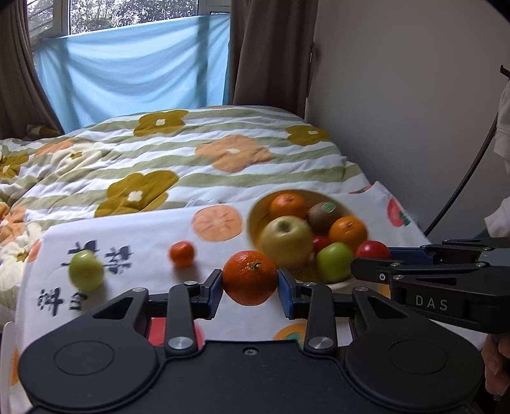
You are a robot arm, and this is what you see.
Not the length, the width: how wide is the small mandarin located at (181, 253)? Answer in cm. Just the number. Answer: 3.7
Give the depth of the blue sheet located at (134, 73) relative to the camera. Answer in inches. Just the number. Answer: 45.5
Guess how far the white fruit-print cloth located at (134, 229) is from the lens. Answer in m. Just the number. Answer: 0.359
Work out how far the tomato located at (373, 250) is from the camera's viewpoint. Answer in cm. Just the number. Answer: 17.6
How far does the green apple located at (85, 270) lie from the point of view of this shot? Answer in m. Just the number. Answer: 0.250
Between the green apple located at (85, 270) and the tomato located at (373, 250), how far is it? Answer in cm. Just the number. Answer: 32.6
